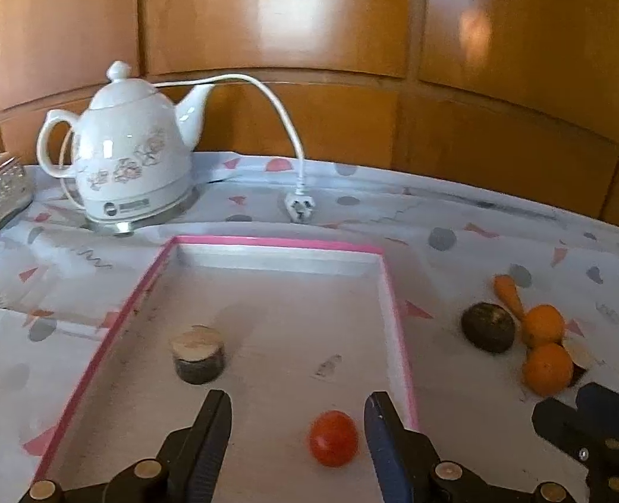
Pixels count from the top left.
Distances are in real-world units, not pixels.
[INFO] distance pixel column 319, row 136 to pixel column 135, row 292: 0.351 m.
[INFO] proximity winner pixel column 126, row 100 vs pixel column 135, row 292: Pixel column 135, row 292.
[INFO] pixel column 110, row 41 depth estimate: 0.439 m.
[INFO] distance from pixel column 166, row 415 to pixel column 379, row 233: 0.265 m.
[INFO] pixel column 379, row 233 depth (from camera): 0.371 m.
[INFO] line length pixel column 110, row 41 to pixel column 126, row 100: 0.210 m.
